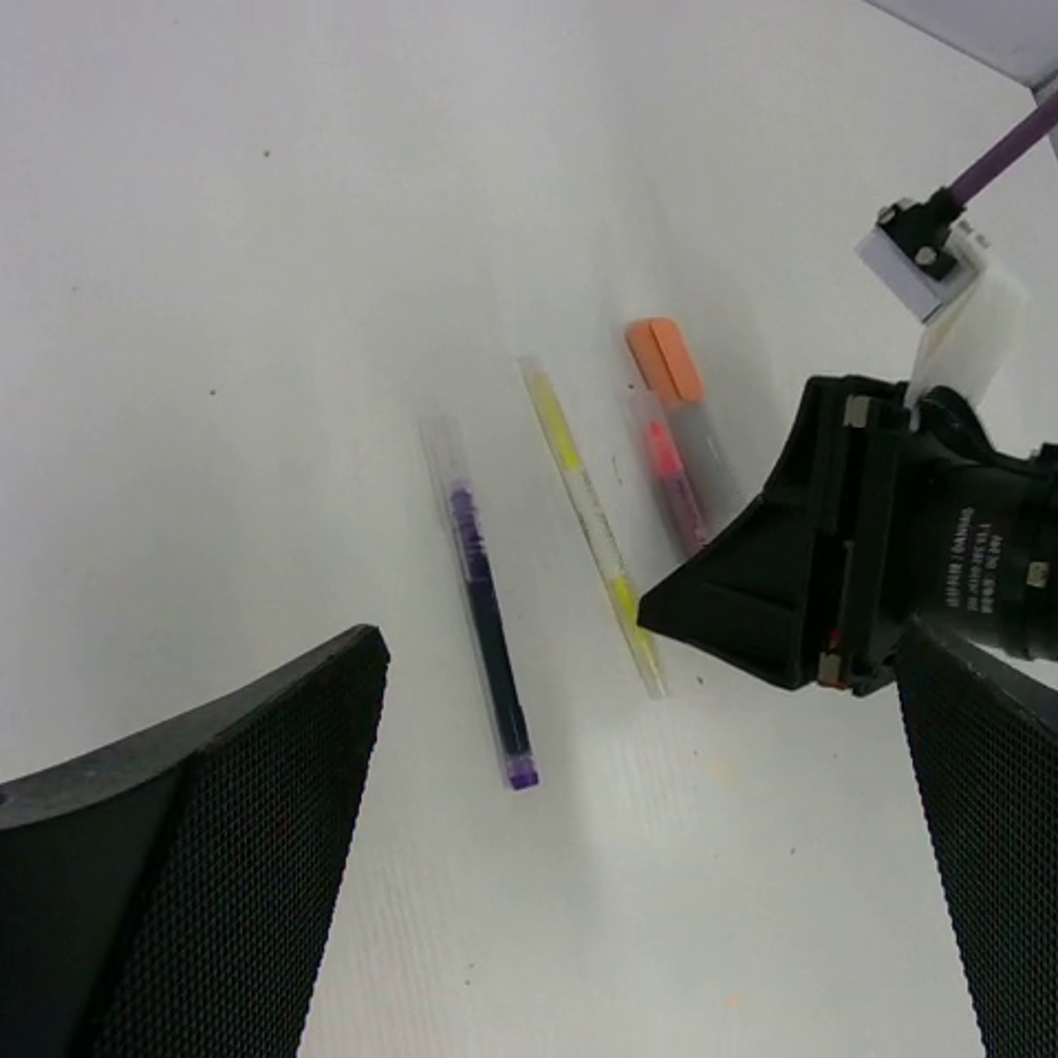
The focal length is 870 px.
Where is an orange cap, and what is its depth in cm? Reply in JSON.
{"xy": [660, 351], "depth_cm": 39.8}
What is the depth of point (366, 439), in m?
0.317
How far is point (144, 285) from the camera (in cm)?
28.7
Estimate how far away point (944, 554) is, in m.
0.253
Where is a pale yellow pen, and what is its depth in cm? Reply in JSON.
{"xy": [596, 527], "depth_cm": 36.4}
